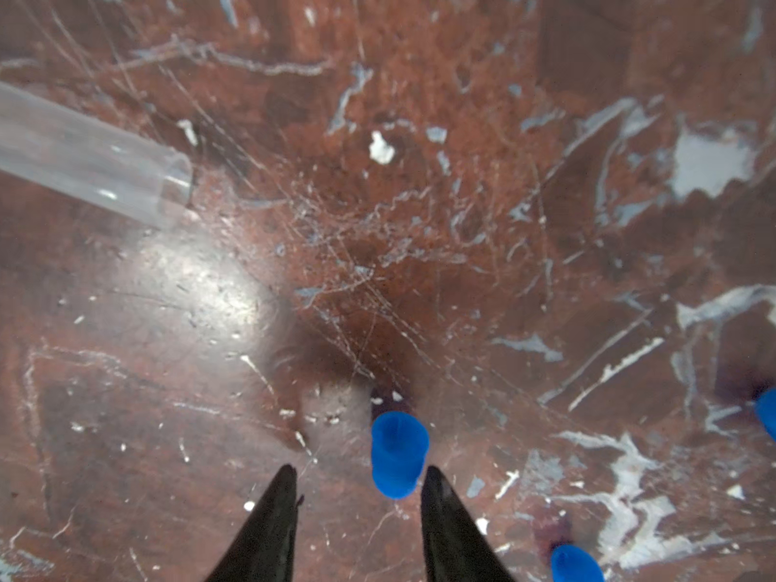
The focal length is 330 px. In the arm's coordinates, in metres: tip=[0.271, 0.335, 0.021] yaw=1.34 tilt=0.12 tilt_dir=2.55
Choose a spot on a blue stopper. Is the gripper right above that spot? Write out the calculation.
Blue stopper: at (397, 431)
Going straight down, the gripper lands at: (357, 449)
Offset right in the picture ≈ 0.012 m
Offset up in the picture ≈ 0.012 m
Picture right, in the arm's axes = (cos(yaw), sin(yaw)) = (cos(1.34), sin(1.34)) = (0.229, 0.973)
Picture up, in the arm's axes = (-sin(yaw), cos(yaw)) = (-0.973, 0.229)
Move = offset right * picture right + offset up * picture up = 0.012 * (0.229, 0.973) + 0.012 * (-0.973, 0.229) = (-0.009, 0.014) m
Target = tip + move = (0.271, 0.335) + (-0.009, 0.014) = (0.262, 0.349) m
Distance to move = sqrt((-0.009)^2 + 0.014^2) = 0.017 m
Lined up (within 0.02 m)? 0.017 < 0.02, so yes
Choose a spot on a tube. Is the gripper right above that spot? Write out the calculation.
Tube: at (74, 170)
Going straight down, the gripper lands at: (357, 449)
Offset right in the picture ≈ -0.063 m
Offset up in the picture ≈ 0.079 m
Picture right, in the arm's axes = (cos(yaw), sin(yaw)) = (cos(1.34), sin(1.34)) = (0.229, 0.973)
Picture up, in the arm's axes = (-sin(yaw), cos(yaw)) = (-0.973, 0.229)
Move = offset right * picture right + offset up * picture up = -0.063 * (0.229, 0.973) + 0.079 * (-0.973, 0.229) = (-0.091, -0.043) m
Target = tip + move = (0.271, 0.335) + (-0.091, -0.043) = (0.180, 0.292) m
Distance to move = sqrt((-0.091)^2 + (-0.043)^2) = 0.101 m
Lined up (within 0.02 m)? 0.101 >= 0.02, so no
